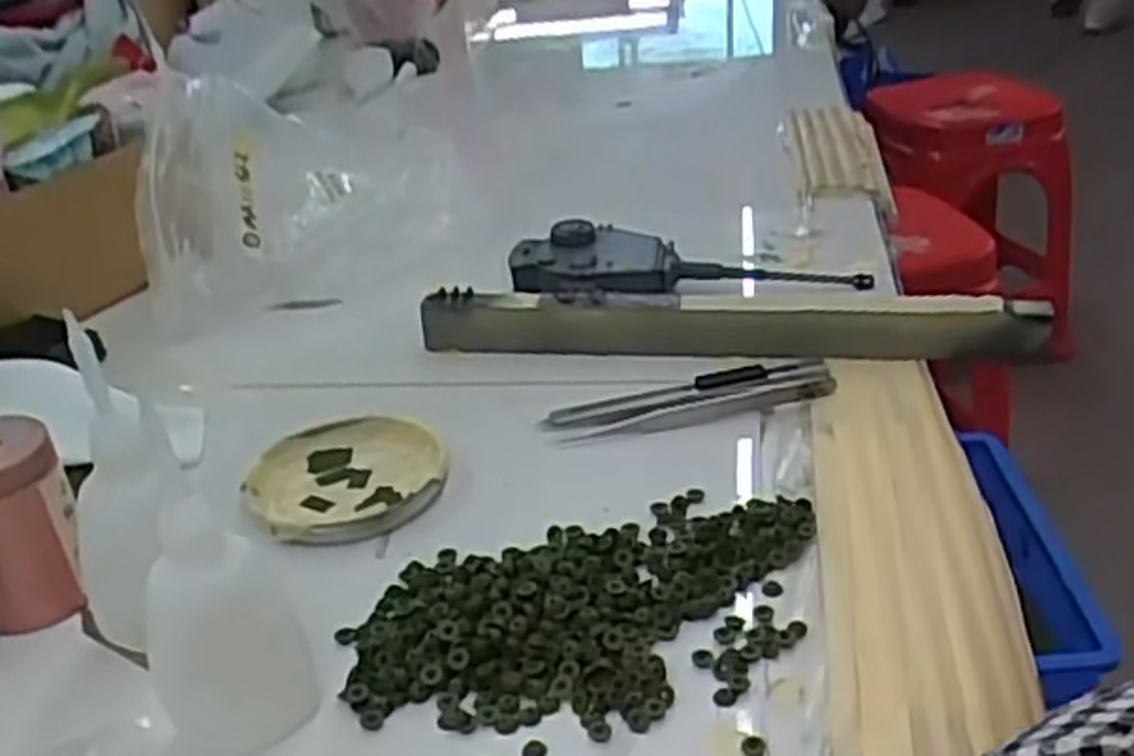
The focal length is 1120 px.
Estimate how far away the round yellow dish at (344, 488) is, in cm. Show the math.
Edge pixels: (243, 502), (447, 461)
Actual size ≈ 8.5 cm
Apparent size = √((447 - 243)² + (502 - 461)²) = 208 px
Distance from the camera = focal length · actual size / apparent size = 1120 · 8.5 / 208 = 45.8 cm
